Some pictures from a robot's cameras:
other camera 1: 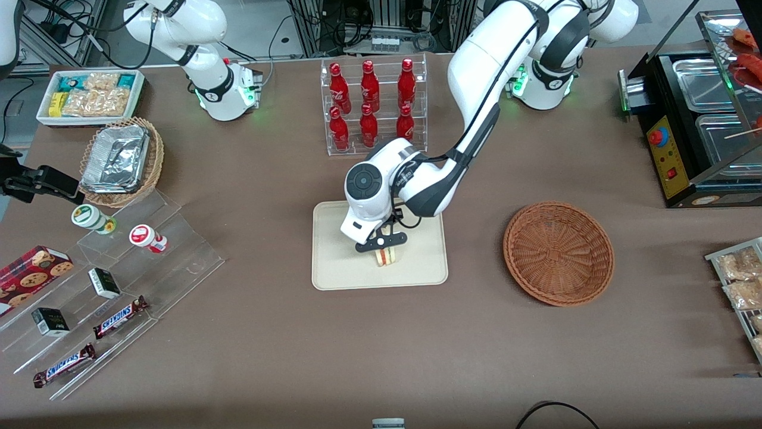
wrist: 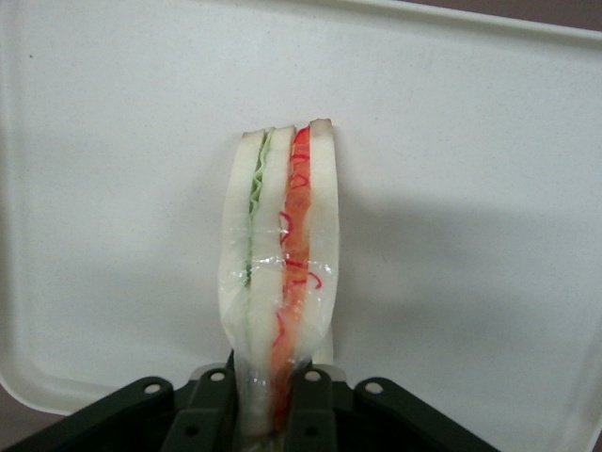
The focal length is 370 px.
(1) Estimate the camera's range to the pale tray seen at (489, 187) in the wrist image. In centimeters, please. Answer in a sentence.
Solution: The range from the camera to the pale tray seen at (489, 187) in the wrist image is 19.6 centimeters.
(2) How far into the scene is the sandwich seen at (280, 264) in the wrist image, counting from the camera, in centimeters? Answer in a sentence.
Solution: Along the camera's viewing axis, the sandwich seen at (280, 264) in the wrist image is 13.9 centimeters out.
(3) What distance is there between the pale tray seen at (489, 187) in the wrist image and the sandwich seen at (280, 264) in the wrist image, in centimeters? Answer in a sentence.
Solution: The pale tray seen at (489, 187) in the wrist image and the sandwich seen at (280, 264) in the wrist image sit about 12.8 centimeters from each other.
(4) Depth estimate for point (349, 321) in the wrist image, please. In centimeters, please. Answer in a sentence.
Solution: Point (349, 321) in the wrist image has a depth from the camera of 22.0 centimeters.
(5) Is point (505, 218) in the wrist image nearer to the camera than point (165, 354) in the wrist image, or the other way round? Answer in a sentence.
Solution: When point (165, 354) in the wrist image and point (505, 218) in the wrist image are compared by distance to the camera, the closer is point (505, 218) in the wrist image.
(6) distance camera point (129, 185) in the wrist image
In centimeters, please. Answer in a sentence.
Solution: The camera is separated from point (129, 185) in the wrist image by 20.8 centimeters.
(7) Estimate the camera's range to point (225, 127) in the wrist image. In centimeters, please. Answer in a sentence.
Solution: Point (225, 127) in the wrist image sits 19.7 centimeters from the camera.
